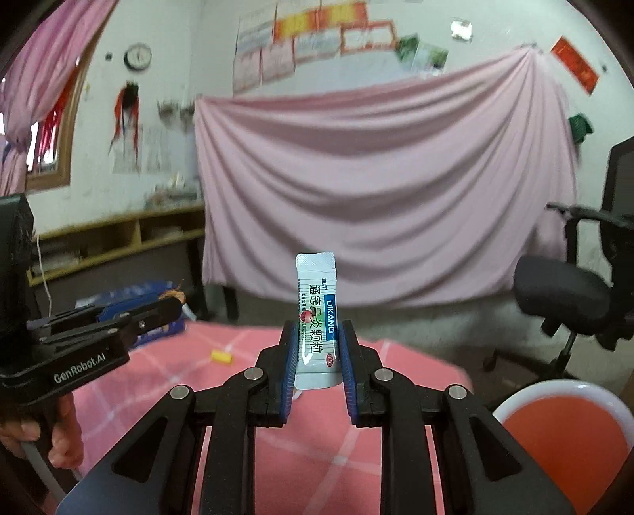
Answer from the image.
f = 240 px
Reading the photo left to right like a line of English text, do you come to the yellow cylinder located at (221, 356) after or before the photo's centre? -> before
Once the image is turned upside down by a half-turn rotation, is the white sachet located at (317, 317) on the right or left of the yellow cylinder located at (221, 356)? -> left
